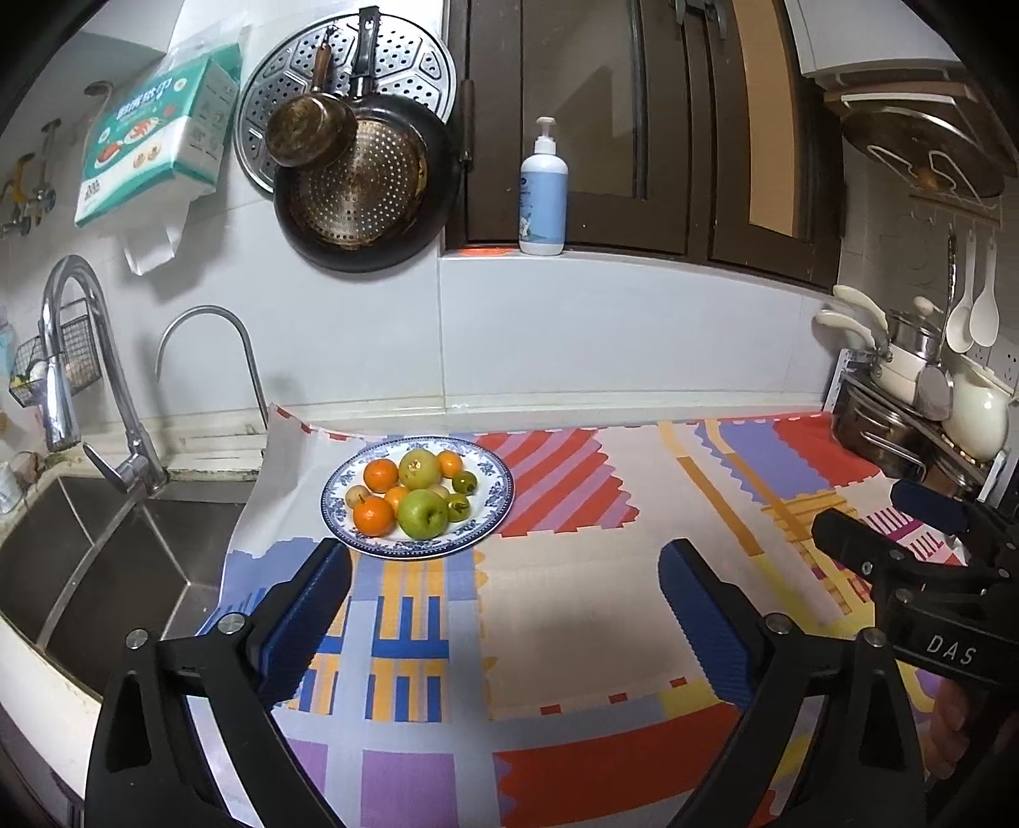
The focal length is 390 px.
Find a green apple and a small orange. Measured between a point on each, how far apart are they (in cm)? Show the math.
Green apple: at (422, 516), depth ≈ 35.2 cm
Small orange: at (373, 516), depth ≈ 35.5 cm
Offset across the image ≈ 5.0 cm
Depth offset = 35.5 - 35.2 = 0.3 cm
Total distance = √(offset across the image² + depth offset²) = √(5.0² + 0.3²) = 5.0 cm
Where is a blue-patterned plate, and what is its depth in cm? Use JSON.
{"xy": [493, 499], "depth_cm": 41.9}
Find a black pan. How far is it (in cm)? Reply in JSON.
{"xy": [362, 214], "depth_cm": 36.0}
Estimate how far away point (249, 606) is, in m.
0.28
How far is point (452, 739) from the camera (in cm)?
20.1
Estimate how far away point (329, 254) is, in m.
0.39
